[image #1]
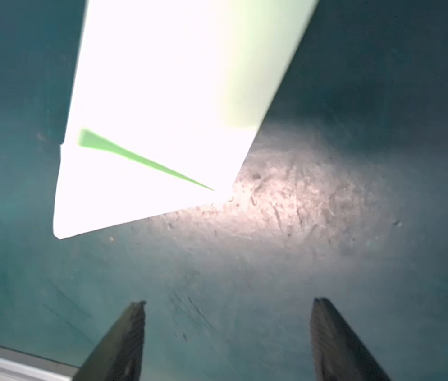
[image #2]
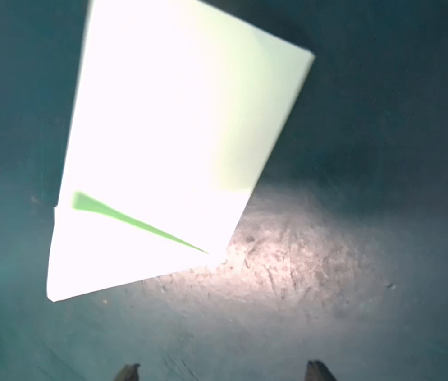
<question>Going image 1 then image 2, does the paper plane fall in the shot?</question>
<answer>yes</answer>
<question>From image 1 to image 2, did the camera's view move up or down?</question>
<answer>up</answer>
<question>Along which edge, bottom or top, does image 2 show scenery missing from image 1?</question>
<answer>top</answer>
